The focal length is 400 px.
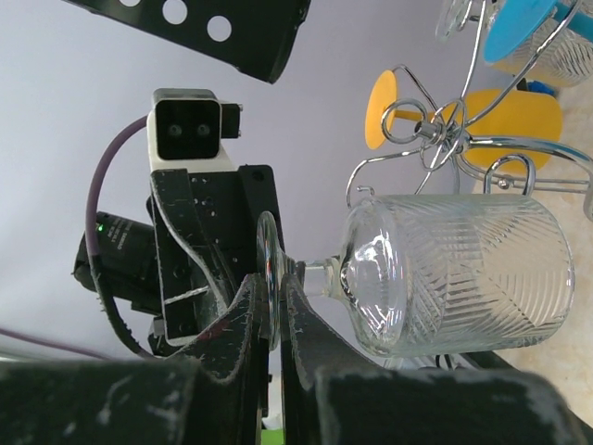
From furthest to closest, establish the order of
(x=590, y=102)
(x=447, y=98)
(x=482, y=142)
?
(x=447, y=98), (x=590, y=102), (x=482, y=142)

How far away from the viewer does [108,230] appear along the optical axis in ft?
0.949

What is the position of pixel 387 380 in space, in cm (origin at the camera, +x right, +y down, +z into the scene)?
(0.8, 1.3, 3.3)

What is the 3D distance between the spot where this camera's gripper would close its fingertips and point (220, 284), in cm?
4.1

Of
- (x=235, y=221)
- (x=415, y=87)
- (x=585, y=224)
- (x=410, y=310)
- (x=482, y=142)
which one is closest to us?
(x=410, y=310)

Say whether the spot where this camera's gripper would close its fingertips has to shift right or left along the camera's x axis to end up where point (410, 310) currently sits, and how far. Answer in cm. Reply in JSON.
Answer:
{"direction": "right", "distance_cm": 4.6}

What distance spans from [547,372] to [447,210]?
497 mm

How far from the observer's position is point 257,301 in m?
0.110

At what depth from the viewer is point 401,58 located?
0.758m

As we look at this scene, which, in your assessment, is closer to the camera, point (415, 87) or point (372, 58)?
point (415, 87)

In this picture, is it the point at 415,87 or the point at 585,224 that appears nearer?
the point at 415,87

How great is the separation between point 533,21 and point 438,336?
175 mm

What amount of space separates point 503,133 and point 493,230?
10.85 inches

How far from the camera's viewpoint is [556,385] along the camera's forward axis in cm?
50.3

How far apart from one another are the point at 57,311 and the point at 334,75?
2.216 feet

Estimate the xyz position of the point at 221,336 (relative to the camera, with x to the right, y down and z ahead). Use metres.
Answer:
(-0.016, 0.025, 0.086)

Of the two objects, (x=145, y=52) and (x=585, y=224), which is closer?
(x=585, y=224)

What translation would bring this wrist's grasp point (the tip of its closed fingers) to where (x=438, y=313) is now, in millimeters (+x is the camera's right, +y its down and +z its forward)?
(57, 10, -10)

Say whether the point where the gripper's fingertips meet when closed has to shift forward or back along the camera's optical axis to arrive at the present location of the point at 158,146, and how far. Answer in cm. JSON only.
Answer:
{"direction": "forward", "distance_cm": 10.6}

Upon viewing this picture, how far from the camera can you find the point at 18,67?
64.2cm

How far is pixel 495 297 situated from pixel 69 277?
2.492ft

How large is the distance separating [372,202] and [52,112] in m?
0.700

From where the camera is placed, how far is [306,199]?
77.9 cm

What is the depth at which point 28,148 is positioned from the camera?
2.197 feet

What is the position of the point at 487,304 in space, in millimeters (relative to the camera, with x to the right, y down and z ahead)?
(67, 29, 141)

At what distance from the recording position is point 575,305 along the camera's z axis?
510 millimetres

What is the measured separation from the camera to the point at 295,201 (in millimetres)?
776
